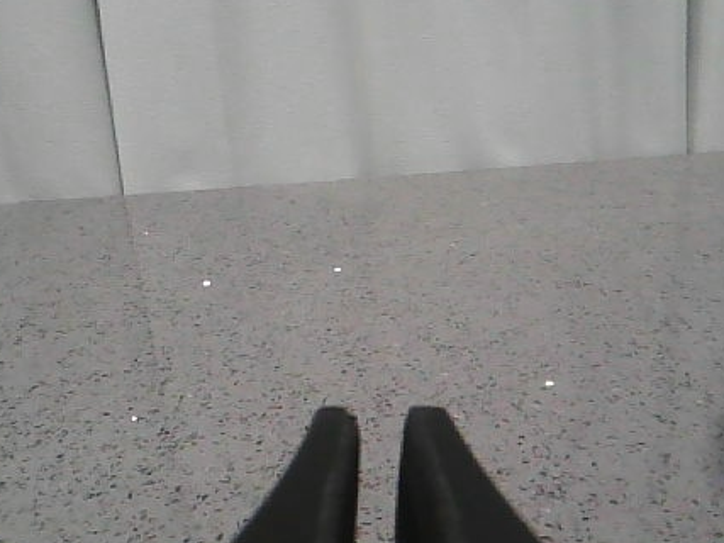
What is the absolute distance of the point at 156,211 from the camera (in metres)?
0.590

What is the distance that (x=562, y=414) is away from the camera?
0.313 meters

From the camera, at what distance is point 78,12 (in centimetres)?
57.1

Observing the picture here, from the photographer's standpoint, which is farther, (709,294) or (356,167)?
(356,167)

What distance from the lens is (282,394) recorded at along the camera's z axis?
343 mm

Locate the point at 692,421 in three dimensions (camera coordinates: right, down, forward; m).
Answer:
(0.119, 0.054, 0.303)

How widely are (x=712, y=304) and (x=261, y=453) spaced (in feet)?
0.735

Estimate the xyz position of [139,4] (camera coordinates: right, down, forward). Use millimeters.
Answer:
(-151, -182, 567)

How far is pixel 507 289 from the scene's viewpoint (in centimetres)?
42.3

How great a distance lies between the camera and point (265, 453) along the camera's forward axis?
12.05 inches

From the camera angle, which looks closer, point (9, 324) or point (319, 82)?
point (9, 324)

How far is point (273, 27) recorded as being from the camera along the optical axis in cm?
58.3

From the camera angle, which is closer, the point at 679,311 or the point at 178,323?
the point at 679,311

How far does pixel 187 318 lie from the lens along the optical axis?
420mm

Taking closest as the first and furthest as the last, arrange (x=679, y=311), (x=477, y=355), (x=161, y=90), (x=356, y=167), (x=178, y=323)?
(x=477, y=355)
(x=679, y=311)
(x=178, y=323)
(x=161, y=90)
(x=356, y=167)

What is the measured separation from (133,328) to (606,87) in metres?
0.400

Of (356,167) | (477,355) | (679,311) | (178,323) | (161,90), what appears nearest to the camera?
(477,355)

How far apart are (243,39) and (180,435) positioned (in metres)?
0.343

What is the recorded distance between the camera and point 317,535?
0.081m

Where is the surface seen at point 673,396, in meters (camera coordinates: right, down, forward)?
(0.119, 0.047, 0.319)

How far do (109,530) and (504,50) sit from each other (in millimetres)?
453

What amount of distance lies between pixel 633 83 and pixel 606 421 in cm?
38.8

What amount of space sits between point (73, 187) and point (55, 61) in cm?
9.1
